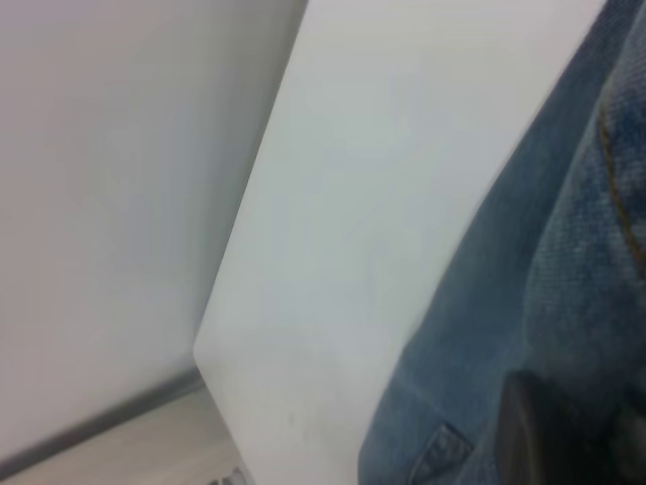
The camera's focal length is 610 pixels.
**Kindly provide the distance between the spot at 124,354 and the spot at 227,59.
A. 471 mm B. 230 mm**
A.

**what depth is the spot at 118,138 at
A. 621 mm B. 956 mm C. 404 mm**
C.

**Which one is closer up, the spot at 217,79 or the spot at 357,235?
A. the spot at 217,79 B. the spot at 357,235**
B.

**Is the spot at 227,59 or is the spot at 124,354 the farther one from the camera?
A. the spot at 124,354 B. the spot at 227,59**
A.

